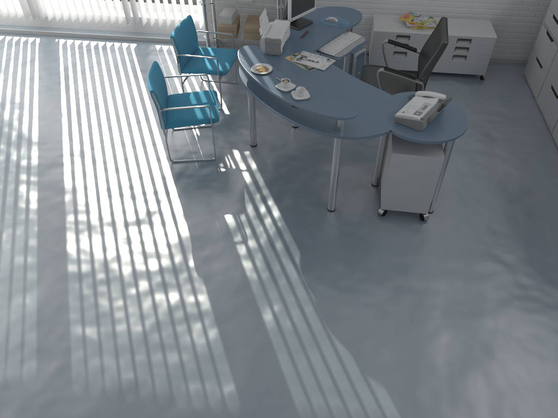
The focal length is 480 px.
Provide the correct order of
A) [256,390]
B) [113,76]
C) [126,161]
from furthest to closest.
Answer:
[113,76], [126,161], [256,390]

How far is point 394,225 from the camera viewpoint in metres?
3.66

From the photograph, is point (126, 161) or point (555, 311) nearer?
point (555, 311)

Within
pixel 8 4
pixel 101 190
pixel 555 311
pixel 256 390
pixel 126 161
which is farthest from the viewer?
pixel 8 4

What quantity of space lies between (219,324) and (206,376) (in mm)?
351

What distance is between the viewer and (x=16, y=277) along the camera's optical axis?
10.9 ft

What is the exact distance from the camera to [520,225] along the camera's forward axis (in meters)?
3.66

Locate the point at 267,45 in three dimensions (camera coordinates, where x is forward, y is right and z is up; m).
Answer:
(3.96, -0.09, 1.34)

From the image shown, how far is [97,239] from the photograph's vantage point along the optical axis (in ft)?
11.7

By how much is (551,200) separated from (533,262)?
2.44ft

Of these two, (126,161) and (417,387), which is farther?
(126,161)

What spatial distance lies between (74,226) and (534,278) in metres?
3.32

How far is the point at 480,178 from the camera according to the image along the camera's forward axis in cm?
404

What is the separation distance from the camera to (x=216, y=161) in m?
4.22

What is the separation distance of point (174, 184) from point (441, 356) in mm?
2406

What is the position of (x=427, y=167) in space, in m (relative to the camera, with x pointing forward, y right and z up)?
(3.35, 1.03, 0.29)

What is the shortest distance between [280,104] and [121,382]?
2.09 metres

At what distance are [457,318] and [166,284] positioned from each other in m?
1.91

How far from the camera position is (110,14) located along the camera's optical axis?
5.81 metres

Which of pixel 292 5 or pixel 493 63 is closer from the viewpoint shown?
pixel 292 5

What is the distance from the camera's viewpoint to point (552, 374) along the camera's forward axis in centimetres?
280

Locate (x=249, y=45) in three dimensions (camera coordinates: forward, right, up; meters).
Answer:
(3.82, -0.24, 1.29)

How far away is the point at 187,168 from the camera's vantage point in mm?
4143
